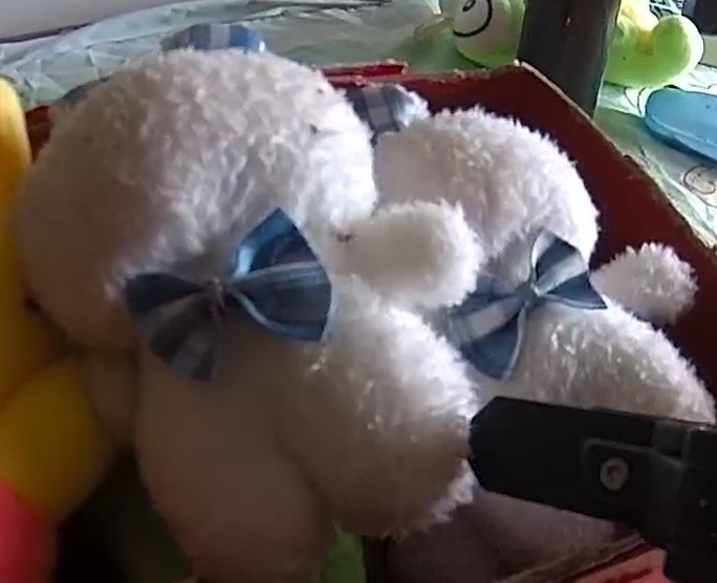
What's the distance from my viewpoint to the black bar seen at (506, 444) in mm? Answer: 133 mm
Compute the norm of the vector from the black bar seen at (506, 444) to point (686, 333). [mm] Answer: 126 mm
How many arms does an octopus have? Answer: Eight arms
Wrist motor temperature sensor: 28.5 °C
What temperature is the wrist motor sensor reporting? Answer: The wrist motor sensor is reporting 28.5 °C.
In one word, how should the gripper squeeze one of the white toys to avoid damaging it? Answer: Gently
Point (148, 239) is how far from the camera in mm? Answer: 150 mm
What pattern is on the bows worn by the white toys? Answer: The bows have a blue and white checked pattern.
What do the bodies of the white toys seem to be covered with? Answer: They seem to be covered with fluffy plush fabric.
